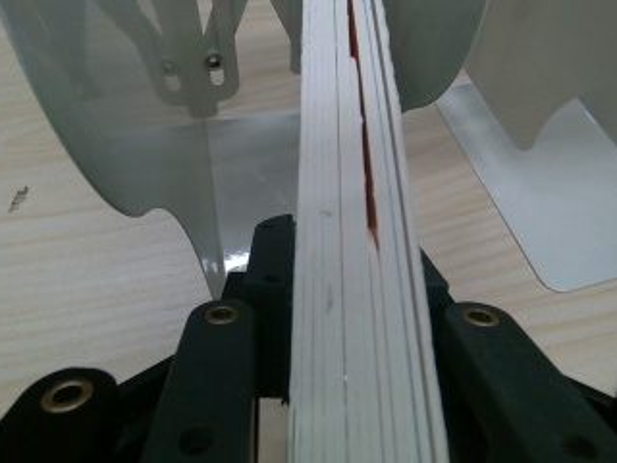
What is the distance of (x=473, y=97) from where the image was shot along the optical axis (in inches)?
9.99

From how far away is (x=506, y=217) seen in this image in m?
0.215

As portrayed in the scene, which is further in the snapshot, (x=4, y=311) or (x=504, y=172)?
(x=504, y=172)

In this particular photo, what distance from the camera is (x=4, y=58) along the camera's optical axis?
0.831 feet

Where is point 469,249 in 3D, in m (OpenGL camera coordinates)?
(0.078, -0.009, -0.205)

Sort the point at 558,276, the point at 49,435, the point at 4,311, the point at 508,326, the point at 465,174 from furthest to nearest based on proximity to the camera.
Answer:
the point at 465,174 > the point at 558,276 > the point at 4,311 > the point at 508,326 > the point at 49,435

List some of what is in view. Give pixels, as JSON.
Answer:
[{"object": "book", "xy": [357, 253]}, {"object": "grey divider", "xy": [124, 126]}]

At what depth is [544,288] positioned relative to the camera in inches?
7.77

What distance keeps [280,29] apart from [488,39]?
0.131 metres

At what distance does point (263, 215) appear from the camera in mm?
207

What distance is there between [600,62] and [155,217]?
0.652 feet

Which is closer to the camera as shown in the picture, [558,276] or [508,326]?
[508,326]

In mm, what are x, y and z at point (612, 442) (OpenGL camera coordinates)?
(35, -25, -50)

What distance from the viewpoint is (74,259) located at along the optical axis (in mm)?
192

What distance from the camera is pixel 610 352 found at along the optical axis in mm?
185

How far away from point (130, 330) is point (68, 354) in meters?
0.026

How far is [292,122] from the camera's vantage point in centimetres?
23.7

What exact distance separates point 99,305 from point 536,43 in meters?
0.225
